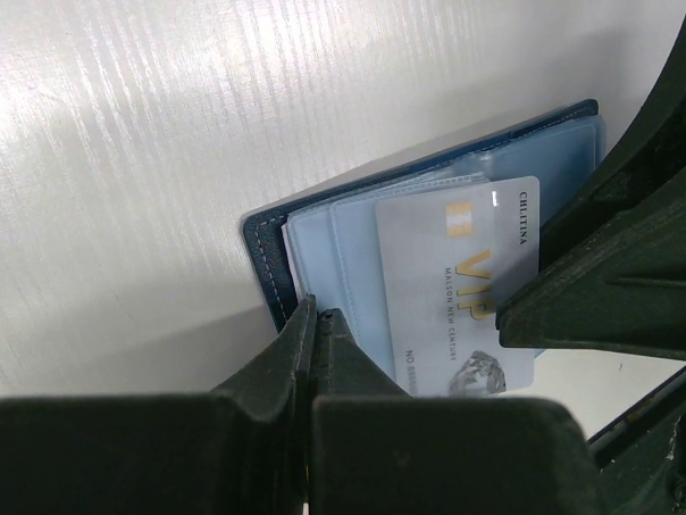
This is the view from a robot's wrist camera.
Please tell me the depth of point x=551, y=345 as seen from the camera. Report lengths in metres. 0.139 metres
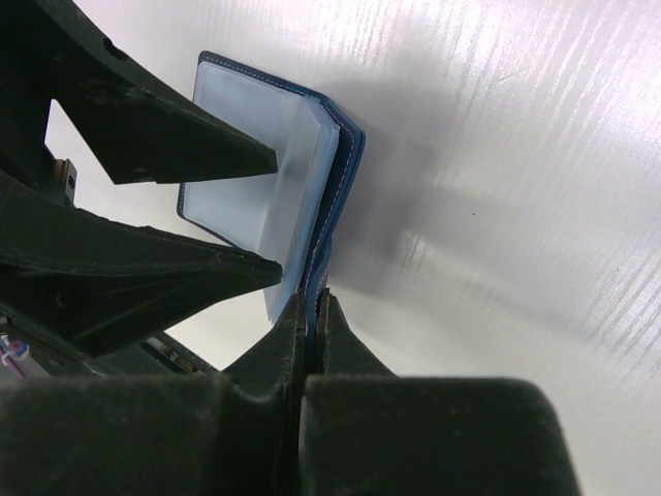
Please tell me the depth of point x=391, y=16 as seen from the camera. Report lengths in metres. 0.174 metres
